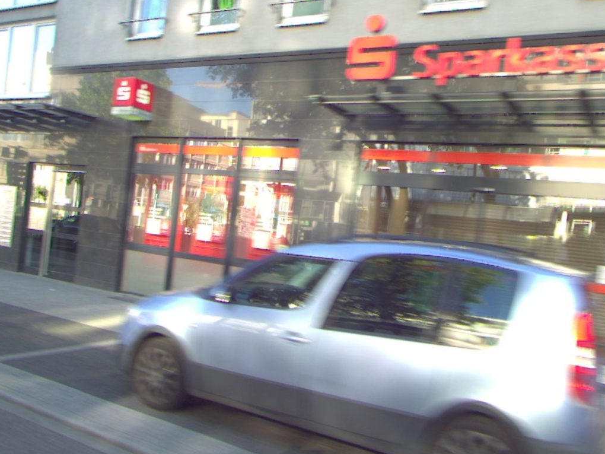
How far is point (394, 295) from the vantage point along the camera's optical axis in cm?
408

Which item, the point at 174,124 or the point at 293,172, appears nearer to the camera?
the point at 293,172

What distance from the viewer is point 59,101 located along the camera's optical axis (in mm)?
12415

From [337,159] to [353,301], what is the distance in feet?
16.8

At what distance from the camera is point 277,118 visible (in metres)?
9.70

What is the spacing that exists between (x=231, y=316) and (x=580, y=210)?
1109 centimetres

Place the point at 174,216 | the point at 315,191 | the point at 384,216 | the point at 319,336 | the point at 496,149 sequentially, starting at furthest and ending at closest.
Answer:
the point at 384,216 > the point at 174,216 > the point at 315,191 > the point at 496,149 > the point at 319,336

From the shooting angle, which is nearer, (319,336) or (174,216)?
(319,336)

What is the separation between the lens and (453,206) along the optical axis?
1463 cm

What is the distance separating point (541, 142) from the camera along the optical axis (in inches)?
300

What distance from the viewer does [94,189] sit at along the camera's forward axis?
1177cm

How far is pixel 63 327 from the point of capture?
764 centimetres

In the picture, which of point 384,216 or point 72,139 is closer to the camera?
point 72,139

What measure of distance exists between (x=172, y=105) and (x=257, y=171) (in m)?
1.97

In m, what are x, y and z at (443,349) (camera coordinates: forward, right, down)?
(3.69, 0.89, 0.75)

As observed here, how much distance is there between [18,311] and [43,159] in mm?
4982

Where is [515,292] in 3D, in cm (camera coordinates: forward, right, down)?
(360, 131, 39)

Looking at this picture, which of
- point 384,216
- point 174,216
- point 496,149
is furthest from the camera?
point 384,216

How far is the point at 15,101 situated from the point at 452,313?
12.4 m

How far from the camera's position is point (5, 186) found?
13.2 m

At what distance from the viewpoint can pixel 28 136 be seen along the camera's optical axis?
42.2 ft

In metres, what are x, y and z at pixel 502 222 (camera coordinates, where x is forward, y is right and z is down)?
(14.04, 4.79, -0.09)

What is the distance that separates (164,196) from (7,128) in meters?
4.80
